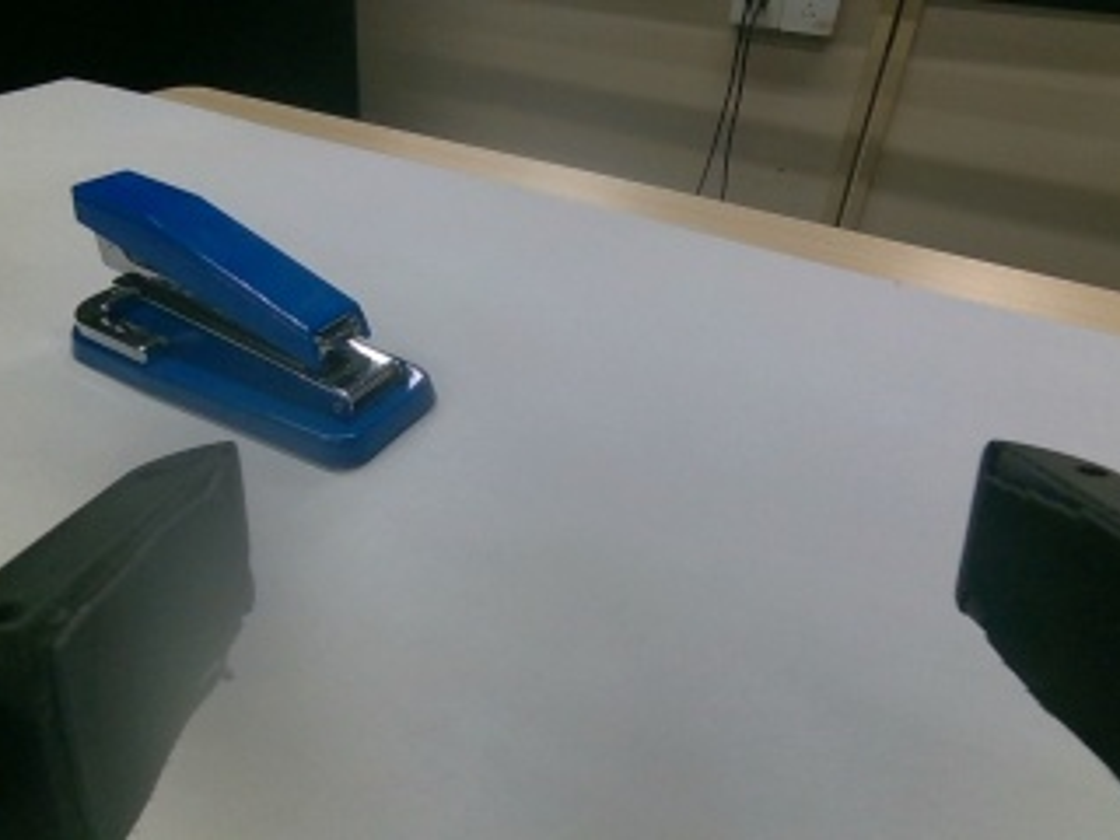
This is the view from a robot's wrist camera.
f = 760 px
[request] In the real world, how wide is the blue stapler? Use centimeters. No need to be exact.
[reply] ~6 cm
